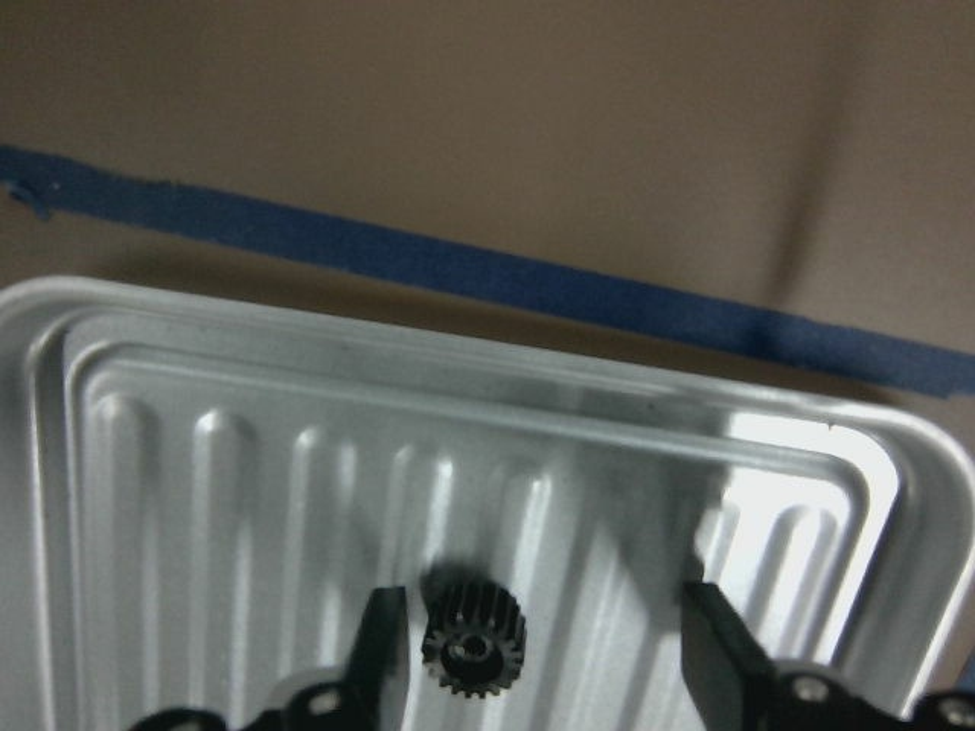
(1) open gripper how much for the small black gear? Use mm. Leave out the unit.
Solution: 21
